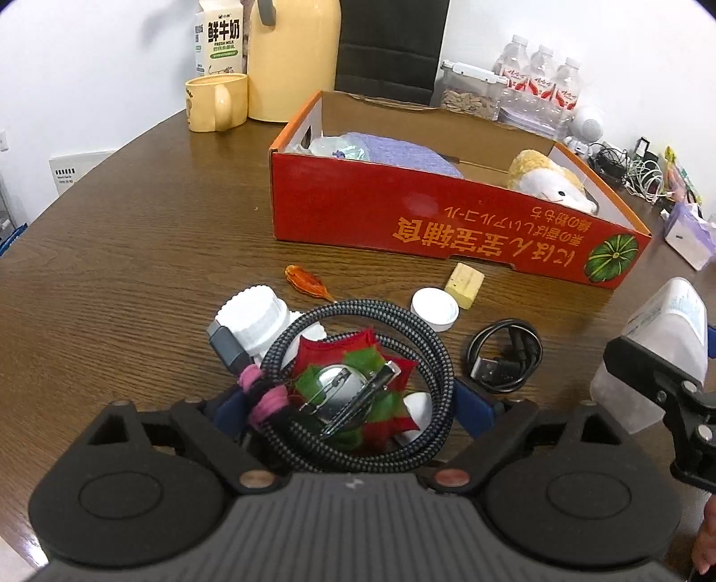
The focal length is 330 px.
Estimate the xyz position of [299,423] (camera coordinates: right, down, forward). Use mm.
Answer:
(-21, 47, 119)

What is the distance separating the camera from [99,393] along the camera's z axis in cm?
14.2

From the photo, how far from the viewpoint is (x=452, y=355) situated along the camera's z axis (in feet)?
0.621

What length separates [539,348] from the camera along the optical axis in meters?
0.177

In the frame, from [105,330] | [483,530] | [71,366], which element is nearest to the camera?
[483,530]

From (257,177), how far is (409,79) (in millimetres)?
371

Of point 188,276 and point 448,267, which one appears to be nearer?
point 188,276

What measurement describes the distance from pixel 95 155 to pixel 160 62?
39.3cm

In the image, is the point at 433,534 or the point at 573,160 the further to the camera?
the point at 573,160

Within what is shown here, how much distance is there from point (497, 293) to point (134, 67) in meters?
0.947

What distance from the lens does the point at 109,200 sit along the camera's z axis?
0.272 meters

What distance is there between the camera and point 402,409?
0.130 metres

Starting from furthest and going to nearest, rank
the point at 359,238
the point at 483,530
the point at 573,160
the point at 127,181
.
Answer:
the point at 573,160 > the point at 127,181 > the point at 359,238 > the point at 483,530

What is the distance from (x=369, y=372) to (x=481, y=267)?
0.162 m

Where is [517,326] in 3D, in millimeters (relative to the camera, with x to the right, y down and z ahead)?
(97, 16, 185)

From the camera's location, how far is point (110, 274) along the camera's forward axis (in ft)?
0.664

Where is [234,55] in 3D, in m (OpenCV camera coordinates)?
(-0.212, -0.427, 0.443)

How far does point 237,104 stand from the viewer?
403 millimetres

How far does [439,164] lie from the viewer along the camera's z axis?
29.2cm

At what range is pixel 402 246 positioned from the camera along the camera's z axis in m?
0.241

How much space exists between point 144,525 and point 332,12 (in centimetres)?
54.1

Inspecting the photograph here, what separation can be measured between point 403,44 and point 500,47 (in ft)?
0.778

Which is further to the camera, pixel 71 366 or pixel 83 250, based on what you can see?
pixel 83 250
